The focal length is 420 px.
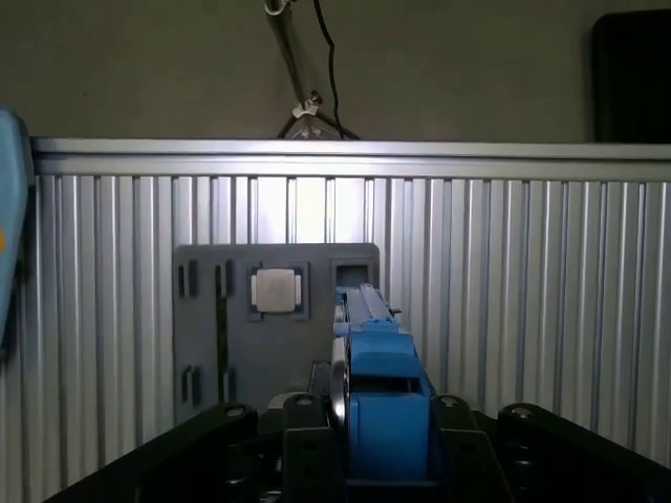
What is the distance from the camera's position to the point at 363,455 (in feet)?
0.377

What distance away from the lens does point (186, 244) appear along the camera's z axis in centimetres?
41.8

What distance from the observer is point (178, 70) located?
1.173m

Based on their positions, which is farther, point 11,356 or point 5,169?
point 11,356

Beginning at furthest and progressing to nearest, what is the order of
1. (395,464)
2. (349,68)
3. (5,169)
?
(349,68), (5,169), (395,464)

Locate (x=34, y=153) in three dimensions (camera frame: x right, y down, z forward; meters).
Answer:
(-0.311, -0.106, 0.421)

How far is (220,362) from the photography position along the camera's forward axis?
0.418m

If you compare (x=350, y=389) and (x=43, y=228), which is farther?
(x=43, y=228)

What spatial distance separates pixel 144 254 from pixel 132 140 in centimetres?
11.5

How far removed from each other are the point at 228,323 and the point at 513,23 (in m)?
1.217

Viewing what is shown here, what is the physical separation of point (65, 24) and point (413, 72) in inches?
39.58

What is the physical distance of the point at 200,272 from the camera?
41.5 cm

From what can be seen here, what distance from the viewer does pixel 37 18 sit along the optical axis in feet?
3.854

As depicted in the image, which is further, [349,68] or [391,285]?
[349,68]

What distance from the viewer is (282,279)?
1.325 feet

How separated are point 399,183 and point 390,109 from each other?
2.740ft

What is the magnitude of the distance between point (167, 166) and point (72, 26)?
43.67 inches

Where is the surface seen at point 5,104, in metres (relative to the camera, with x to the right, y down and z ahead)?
(-0.959, -0.442, 1.189)

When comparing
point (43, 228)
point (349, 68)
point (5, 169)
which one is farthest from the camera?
point (349, 68)

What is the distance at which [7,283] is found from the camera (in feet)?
1.274

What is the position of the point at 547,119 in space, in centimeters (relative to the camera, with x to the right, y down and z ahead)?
(61.0, -39.4, 118.5)

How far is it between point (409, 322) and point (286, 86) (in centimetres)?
96.0

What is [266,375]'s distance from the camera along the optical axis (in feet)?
1.389
